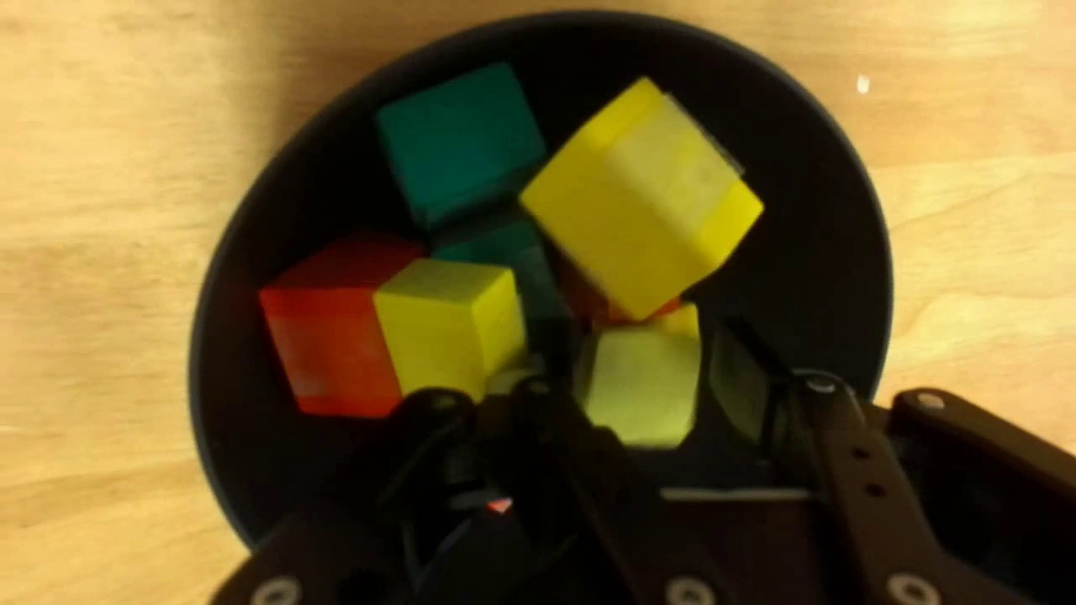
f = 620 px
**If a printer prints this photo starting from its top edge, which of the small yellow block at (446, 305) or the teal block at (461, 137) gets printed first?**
the teal block

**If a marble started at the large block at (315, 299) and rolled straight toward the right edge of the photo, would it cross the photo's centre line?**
yes

